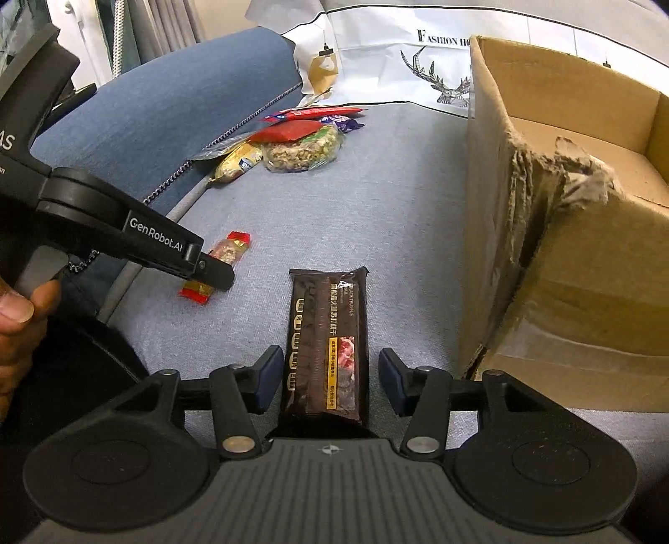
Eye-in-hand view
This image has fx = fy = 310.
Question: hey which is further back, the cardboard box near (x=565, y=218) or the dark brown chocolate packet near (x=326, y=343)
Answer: The dark brown chocolate packet, it's more distant.

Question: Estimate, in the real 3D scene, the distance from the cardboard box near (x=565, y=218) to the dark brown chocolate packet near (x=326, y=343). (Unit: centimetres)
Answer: Around 11.3 cm.

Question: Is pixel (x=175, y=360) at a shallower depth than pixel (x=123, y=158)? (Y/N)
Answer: Y

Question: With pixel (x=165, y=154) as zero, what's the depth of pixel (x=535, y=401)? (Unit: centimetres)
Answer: My estimate is -20.9 cm.

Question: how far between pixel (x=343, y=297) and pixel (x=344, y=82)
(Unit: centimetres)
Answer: My estimate is 51.0 cm.

